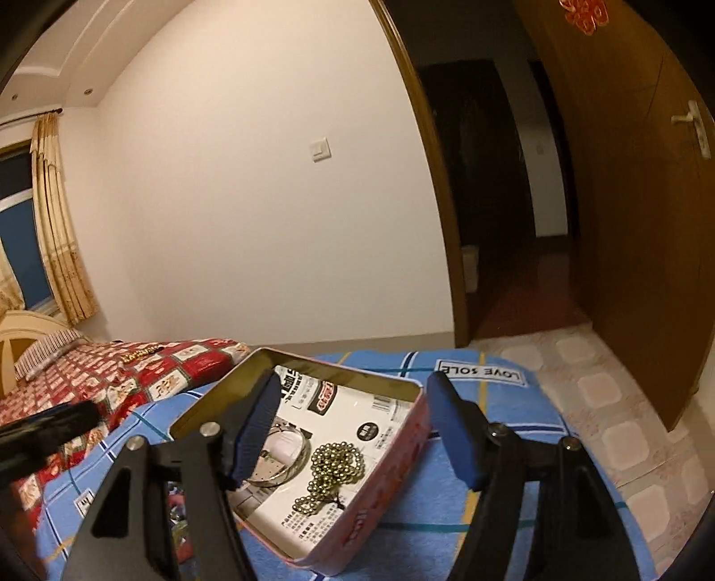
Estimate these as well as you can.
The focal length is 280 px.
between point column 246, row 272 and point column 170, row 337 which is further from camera Point column 170, row 337 lies farther out.
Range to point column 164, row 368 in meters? Point column 164, row 368 sits about 0.459 m away.
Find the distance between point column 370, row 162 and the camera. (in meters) It's roughly 1.057 m from the lens.
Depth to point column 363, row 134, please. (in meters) Somewhere near 1.008 m.
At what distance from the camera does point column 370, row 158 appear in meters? I'd say 1.049 m.
